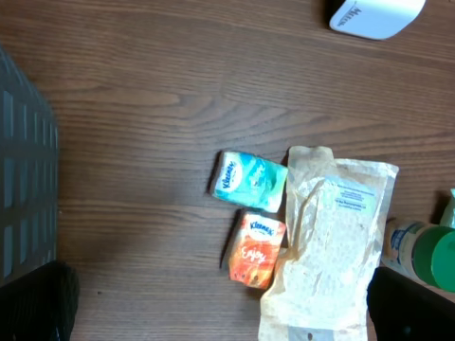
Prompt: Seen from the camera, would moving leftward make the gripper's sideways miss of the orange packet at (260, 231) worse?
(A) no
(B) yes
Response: B

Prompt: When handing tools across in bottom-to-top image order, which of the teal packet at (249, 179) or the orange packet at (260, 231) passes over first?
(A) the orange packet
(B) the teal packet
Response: A

